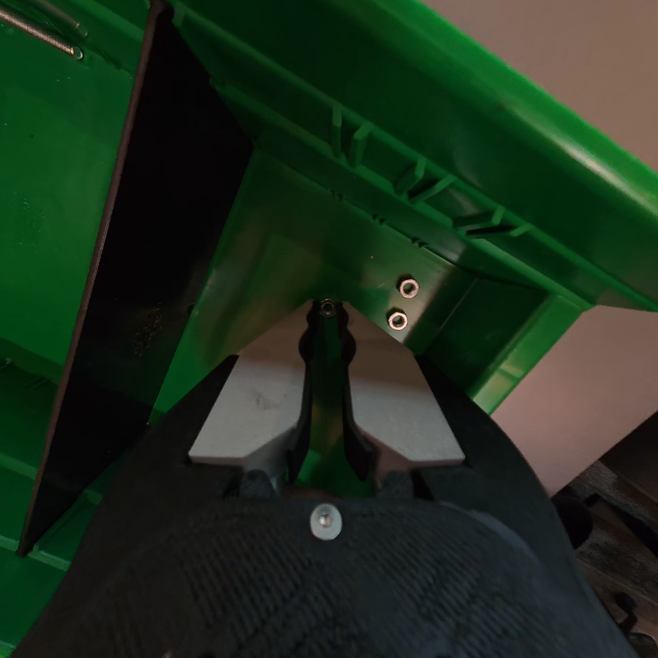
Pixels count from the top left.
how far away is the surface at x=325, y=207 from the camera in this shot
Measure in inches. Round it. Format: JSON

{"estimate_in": 5}

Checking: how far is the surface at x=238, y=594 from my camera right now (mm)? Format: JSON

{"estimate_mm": 42}

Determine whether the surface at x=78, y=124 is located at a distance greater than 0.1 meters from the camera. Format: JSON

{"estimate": true}

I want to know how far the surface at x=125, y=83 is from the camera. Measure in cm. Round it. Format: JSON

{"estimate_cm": 13}

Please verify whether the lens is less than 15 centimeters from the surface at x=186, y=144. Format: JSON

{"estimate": true}

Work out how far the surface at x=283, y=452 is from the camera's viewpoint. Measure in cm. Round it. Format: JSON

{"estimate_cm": 7}

